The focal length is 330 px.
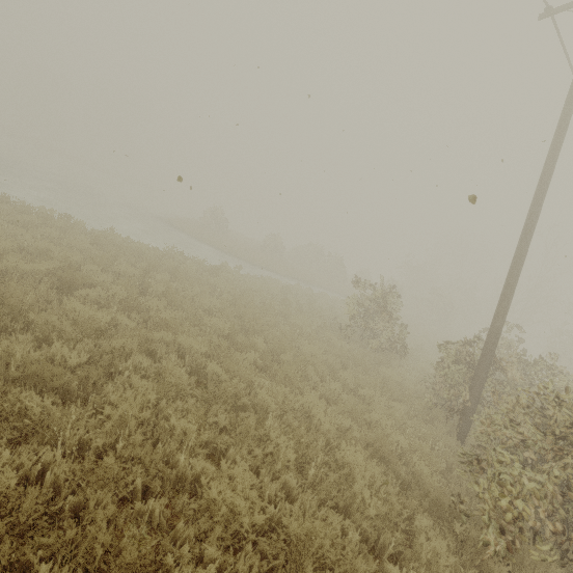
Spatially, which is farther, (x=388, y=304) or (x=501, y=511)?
(x=388, y=304)

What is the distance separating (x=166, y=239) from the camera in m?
21.0

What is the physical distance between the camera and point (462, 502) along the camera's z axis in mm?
5039

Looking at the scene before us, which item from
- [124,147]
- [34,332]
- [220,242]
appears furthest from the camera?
[124,147]

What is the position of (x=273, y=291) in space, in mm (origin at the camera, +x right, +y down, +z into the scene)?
(-626, 219, 15771)

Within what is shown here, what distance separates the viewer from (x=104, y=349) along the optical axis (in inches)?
220

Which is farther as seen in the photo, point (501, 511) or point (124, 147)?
point (124, 147)

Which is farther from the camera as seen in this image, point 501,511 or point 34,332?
point 34,332

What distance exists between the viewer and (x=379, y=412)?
7574 mm

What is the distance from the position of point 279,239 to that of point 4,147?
98.2 feet

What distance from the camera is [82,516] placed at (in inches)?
125

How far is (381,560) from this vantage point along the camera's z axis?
4.41 m

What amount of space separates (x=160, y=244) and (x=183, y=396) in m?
14.7

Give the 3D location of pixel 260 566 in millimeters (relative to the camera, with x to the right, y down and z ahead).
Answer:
(-271, 2838, 3421)

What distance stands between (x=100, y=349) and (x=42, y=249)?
4880mm

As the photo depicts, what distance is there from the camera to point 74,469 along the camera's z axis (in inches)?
137

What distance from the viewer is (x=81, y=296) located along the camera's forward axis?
719cm

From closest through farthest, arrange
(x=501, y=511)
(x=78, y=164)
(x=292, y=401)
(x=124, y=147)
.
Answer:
(x=501, y=511) → (x=292, y=401) → (x=78, y=164) → (x=124, y=147)

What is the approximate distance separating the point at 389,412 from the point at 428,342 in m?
14.4

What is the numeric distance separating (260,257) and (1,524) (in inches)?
953
